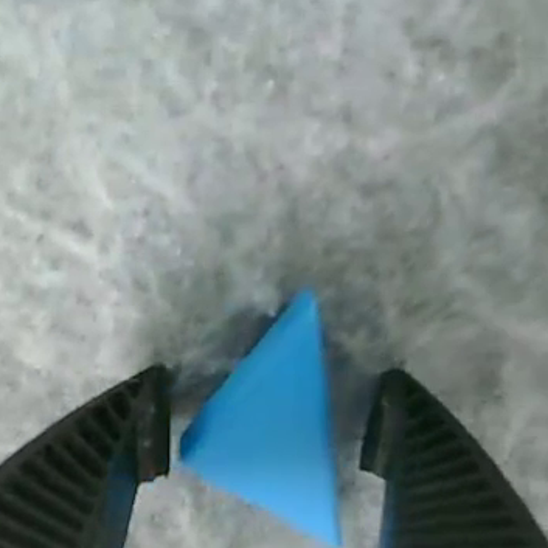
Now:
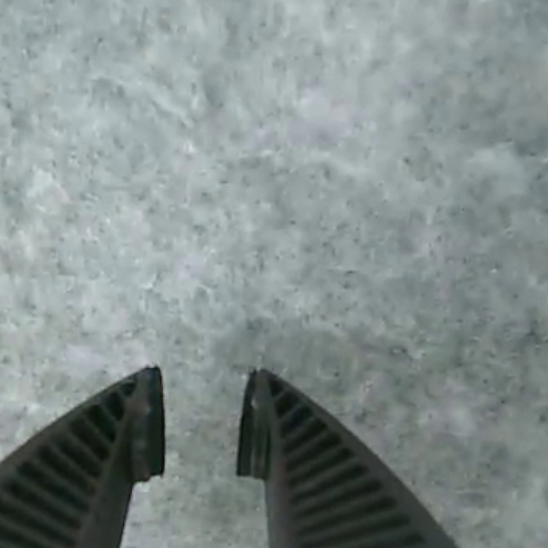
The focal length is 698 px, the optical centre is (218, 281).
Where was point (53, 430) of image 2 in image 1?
on the gripper
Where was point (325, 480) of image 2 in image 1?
on the gripper
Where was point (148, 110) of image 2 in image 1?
out of view
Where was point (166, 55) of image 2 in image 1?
out of view
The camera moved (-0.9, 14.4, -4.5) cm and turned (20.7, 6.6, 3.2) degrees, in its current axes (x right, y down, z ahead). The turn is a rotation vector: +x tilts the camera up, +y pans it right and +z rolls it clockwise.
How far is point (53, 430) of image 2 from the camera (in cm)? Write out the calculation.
Same point in image 1: it moves with the camera, so can't triangulate
Depth by eye ~ 10.6 cm
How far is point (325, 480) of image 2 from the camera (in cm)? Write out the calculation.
Same point in image 1: it moves with the camera, so can't triangulate
Depth by eye ~ 10.0 cm
